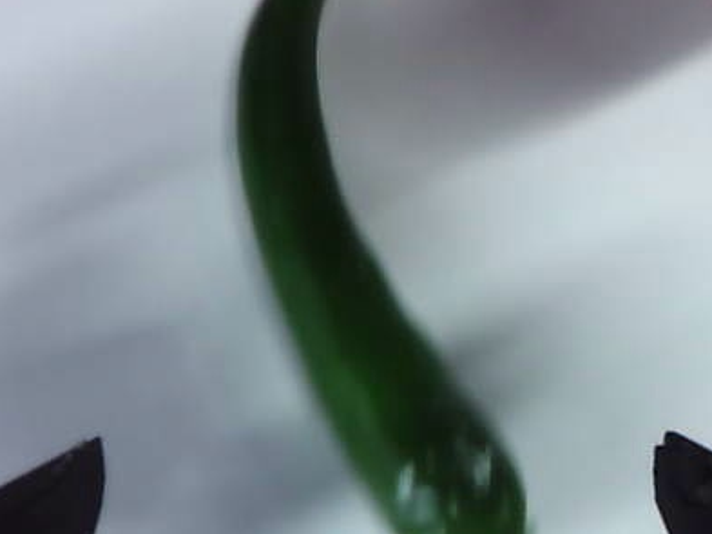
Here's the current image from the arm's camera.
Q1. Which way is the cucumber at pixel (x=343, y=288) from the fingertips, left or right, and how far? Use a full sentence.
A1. Taken left-right from the claw, the cucumber at pixel (x=343, y=288) is located 0.8 centimeters to the left.

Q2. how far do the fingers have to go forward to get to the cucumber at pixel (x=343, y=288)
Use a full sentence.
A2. Only counting the approach direction, the cucumber at pixel (x=343, y=288) is forward of the fingertip plane by 4.6 centimeters.

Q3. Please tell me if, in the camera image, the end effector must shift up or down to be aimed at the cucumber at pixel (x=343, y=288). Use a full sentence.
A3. In the wrist camera frame, the gripper points at the cucumber at pixel (x=343, y=288) by going up.

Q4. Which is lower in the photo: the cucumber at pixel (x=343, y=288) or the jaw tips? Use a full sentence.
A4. In the photo, the jaw tips appear lower than the cucumber at pixel (x=343, y=288).

